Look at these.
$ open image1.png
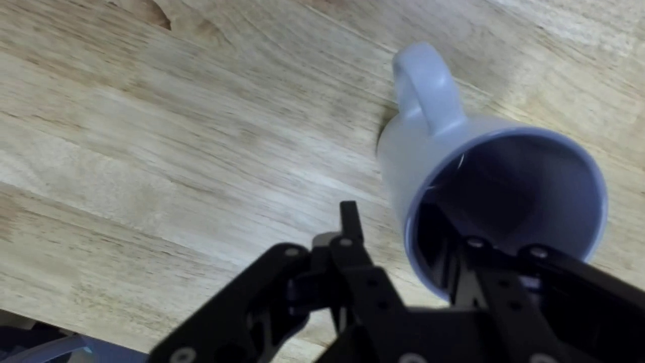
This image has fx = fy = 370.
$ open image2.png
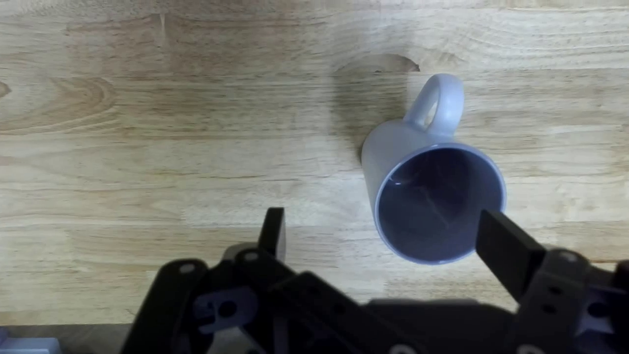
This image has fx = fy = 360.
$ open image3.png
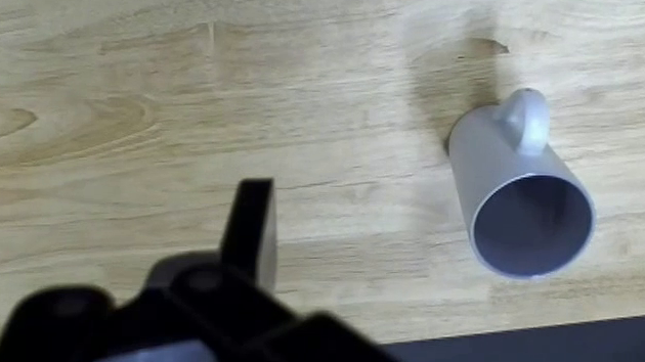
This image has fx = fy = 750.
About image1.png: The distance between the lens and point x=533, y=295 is 12 cm.
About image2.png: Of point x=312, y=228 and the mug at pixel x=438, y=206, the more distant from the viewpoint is point x=312, y=228.
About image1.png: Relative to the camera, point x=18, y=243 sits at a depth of 30 cm.
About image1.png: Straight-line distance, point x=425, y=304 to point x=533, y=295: 22 cm.
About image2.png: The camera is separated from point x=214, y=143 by 35 cm.
